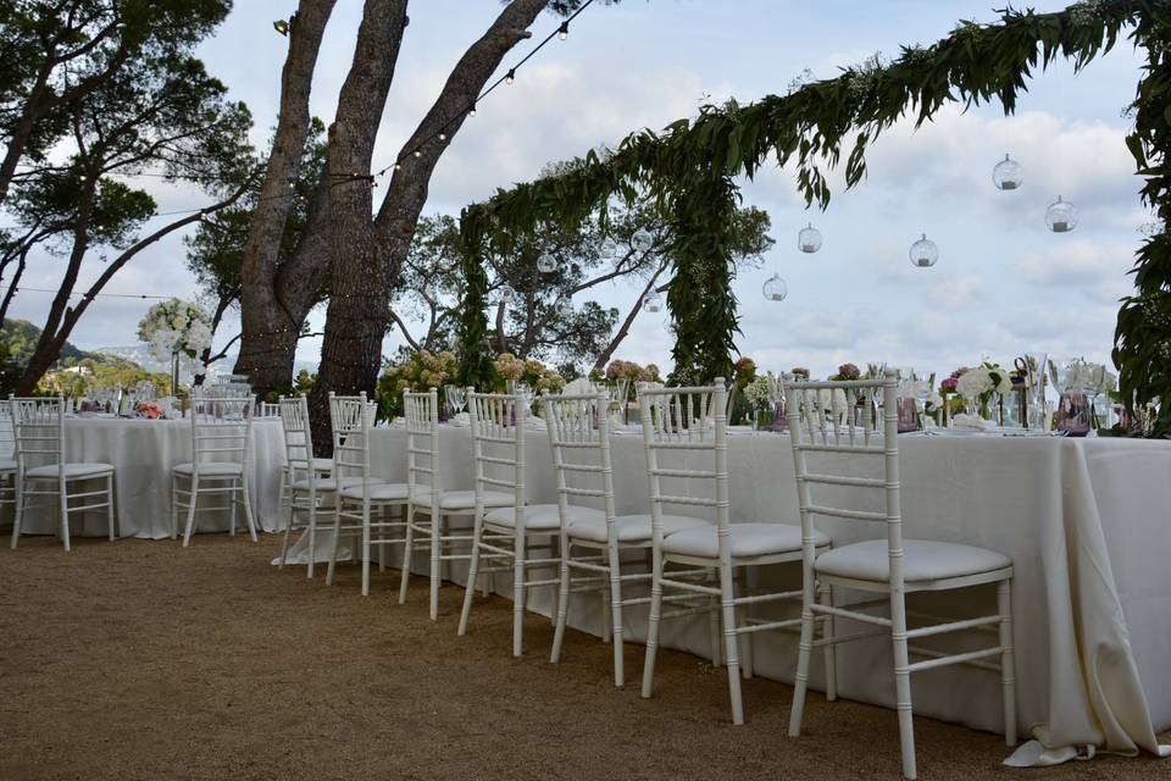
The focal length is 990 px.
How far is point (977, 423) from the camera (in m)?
2.94
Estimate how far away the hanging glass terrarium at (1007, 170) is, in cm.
554.3
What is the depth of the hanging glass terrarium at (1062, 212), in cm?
561.3
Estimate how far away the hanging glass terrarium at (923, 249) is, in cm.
679.7
